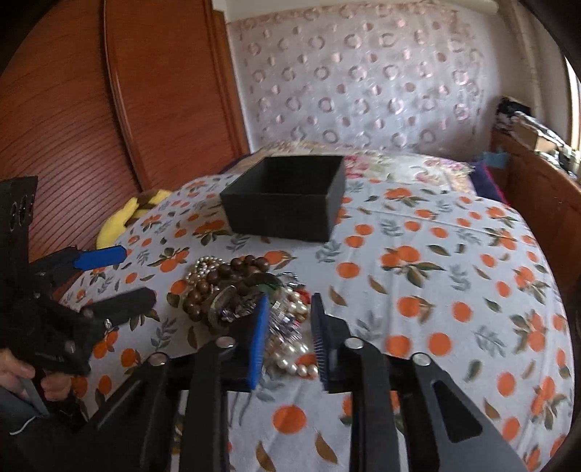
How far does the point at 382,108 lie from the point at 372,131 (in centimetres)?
24.9

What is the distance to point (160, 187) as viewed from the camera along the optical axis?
88.2cm

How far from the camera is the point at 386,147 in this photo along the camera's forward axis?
1801 millimetres

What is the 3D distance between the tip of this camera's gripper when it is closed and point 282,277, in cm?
8.0

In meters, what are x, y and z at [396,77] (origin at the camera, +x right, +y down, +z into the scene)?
(0.903, -1.412, 1.332)

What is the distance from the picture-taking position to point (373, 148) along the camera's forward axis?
73.17 inches

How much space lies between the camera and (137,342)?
165mm

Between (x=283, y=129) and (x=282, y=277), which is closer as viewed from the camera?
(x=282, y=277)

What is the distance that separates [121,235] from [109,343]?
0.257m

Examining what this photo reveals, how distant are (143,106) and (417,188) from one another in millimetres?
1043

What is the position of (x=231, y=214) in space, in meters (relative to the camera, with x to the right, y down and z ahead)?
(-0.068, -0.036, 0.257)

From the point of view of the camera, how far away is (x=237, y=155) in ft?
4.528

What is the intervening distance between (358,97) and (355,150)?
83.0 cm

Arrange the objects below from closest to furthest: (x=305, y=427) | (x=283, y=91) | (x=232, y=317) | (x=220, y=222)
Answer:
1. (x=305, y=427)
2. (x=232, y=317)
3. (x=220, y=222)
4. (x=283, y=91)

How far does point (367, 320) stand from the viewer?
160 mm

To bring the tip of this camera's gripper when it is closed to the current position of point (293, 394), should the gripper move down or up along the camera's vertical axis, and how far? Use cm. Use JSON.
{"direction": "down", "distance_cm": 6.3}

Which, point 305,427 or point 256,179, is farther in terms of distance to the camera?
point 256,179

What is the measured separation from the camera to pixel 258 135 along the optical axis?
7.216 ft

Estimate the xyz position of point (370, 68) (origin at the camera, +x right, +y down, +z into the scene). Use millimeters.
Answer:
(688, -1502, 1371)

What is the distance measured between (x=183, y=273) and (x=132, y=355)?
11.1cm

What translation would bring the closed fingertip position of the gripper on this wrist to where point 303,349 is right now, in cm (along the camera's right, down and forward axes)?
(0.9, 3.7, 1.7)

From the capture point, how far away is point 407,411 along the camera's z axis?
0.048 m

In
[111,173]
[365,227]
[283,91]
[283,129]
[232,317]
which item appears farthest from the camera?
[283,129]

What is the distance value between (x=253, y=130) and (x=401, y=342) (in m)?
2.469

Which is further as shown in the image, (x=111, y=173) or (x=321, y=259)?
(x=111, y=173)

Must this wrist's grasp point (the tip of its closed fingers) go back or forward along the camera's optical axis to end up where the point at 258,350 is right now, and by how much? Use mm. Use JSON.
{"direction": "back", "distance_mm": 51}

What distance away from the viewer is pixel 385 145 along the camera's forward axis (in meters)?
1.787
